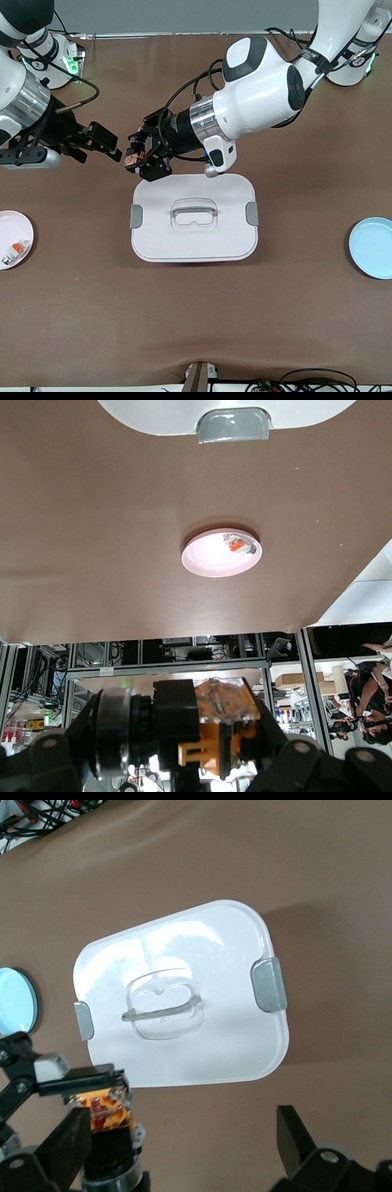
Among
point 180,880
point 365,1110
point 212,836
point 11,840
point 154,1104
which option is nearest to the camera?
point 365,1110

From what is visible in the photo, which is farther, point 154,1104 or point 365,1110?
point 154,1104

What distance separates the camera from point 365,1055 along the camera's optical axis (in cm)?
48.1

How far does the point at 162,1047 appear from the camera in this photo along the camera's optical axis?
0.46 m

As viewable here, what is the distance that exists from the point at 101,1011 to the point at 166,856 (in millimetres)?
310

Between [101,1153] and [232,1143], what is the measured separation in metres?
0.41

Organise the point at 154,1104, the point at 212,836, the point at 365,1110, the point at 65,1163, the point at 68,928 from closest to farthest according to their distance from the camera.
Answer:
the point at 65,1163 < the point at 365,1110 < the point at 212,836 < the point at 154,1104 < the point at 68,928

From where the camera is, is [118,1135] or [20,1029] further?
[20,1029]

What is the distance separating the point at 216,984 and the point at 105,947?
18.9 cm

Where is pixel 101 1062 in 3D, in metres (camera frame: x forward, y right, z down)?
(0.516, -0.154, 0.108)

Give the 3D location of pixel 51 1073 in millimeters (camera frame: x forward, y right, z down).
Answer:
(282, -128, 69)

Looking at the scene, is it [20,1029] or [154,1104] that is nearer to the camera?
[154,1104]

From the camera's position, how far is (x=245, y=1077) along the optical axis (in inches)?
16.31

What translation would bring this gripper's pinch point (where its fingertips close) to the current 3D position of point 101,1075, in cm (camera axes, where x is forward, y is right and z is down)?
(9.9, -7.2, 0.6)

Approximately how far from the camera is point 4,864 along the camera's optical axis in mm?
784

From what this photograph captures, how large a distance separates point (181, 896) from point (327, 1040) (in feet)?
1.18

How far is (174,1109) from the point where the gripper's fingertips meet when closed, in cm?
51.9

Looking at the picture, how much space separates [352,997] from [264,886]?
8.88 inches

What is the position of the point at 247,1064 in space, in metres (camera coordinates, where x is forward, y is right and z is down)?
(0.409, 0.068, 0.089)

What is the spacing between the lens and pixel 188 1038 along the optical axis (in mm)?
443

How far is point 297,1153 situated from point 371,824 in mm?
493

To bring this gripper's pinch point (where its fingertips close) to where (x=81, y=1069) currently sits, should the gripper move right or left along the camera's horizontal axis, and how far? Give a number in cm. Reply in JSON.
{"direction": "left", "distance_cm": 9.5}

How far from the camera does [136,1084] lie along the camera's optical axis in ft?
1.63

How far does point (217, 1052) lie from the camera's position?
0.43m

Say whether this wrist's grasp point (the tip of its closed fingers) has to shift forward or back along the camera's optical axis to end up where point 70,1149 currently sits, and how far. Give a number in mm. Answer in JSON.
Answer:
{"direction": "back", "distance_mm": 36}

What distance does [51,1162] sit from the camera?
4.49 inches

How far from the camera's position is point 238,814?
20.50 inches
